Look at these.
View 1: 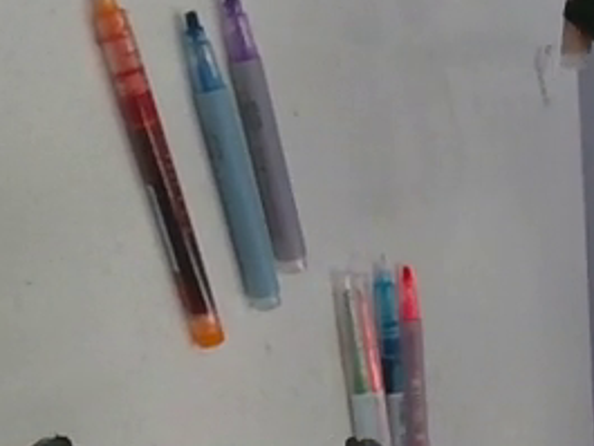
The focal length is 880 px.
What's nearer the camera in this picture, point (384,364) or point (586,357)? point (384,364)
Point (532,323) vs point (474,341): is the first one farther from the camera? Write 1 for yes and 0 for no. 1
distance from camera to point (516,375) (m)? 0.558m
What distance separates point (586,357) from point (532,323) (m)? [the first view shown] 0.143m
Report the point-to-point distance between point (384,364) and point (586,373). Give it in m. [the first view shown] 0.369m
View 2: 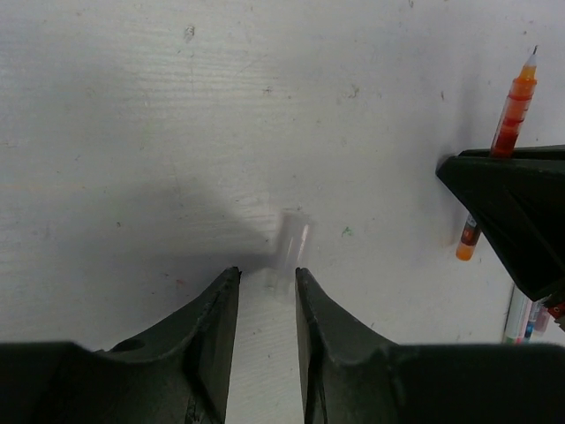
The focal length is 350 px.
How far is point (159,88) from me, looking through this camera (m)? 0.118m
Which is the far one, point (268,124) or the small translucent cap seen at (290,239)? the small translucent cap seen at (290,239)
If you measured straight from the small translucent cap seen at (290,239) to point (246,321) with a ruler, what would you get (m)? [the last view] 0.044m
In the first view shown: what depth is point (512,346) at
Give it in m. 0.555m
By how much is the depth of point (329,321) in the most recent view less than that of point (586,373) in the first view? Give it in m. 0.614m
